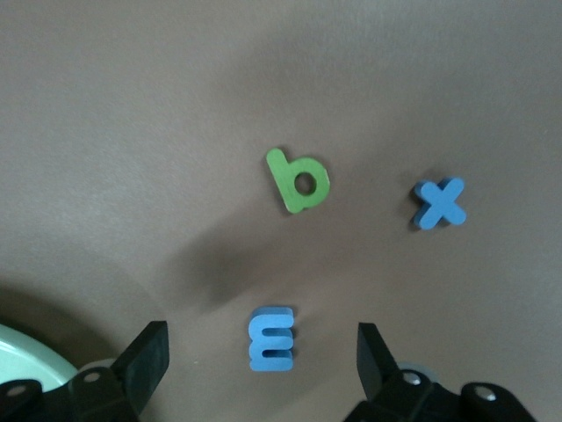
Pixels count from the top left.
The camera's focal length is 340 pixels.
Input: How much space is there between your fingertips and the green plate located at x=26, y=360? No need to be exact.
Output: Looks like 0.11 meters.
